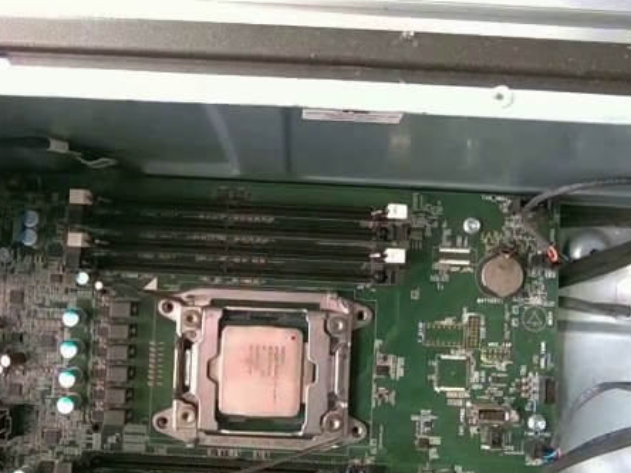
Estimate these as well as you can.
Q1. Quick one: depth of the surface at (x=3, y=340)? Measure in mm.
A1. 266 mm

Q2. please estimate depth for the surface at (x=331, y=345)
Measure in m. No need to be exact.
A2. 0.27 m

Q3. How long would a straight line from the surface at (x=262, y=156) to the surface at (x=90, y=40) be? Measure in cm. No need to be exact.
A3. 11 cm

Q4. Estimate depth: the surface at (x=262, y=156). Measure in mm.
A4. 233 mm

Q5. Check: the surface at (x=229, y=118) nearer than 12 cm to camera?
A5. No

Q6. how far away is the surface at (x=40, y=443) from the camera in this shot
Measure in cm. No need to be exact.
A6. 26 cm

